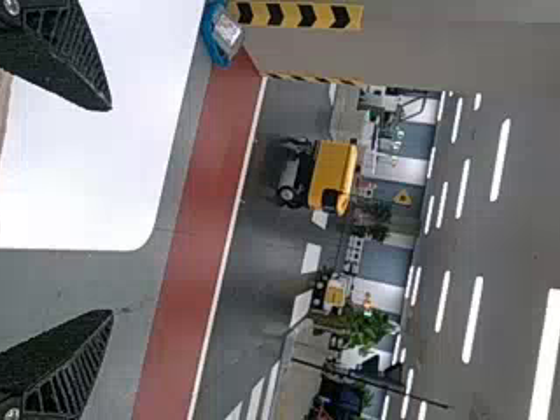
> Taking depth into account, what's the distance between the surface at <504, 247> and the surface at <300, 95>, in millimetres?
Around 3256 millimetres.
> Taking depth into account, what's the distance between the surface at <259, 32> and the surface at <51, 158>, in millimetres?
Around 2294 millimetres.
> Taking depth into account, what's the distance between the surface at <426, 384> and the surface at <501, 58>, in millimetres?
Around 7528 millimetres.
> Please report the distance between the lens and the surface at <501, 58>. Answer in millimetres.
2124 millimetres from the camera.
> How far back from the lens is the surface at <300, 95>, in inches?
173.9 inches or so.
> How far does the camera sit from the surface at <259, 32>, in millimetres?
2351 millimetres.
